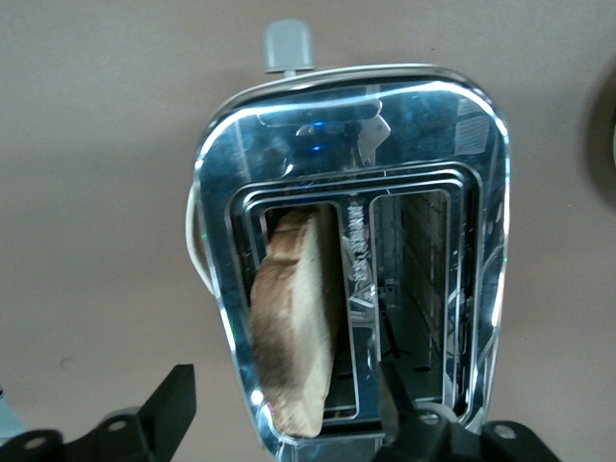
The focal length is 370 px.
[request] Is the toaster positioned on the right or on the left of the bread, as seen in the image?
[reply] Right
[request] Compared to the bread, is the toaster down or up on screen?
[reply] Up
